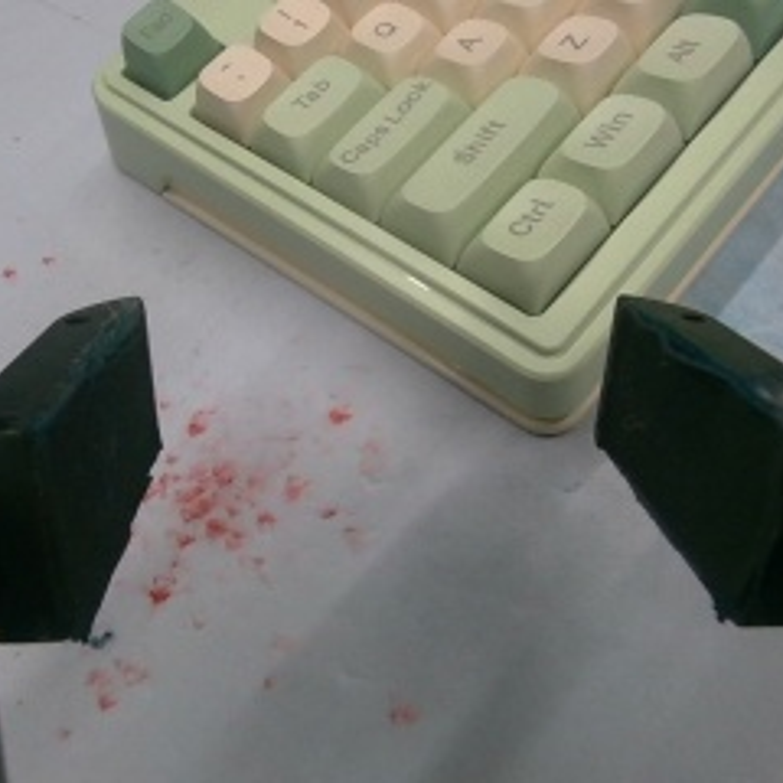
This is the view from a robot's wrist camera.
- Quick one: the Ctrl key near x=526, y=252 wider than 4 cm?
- No
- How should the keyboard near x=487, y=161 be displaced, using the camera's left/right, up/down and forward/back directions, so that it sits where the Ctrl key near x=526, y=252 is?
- Right 0.4 cm, down 1.9 cm, back 1.0 cm
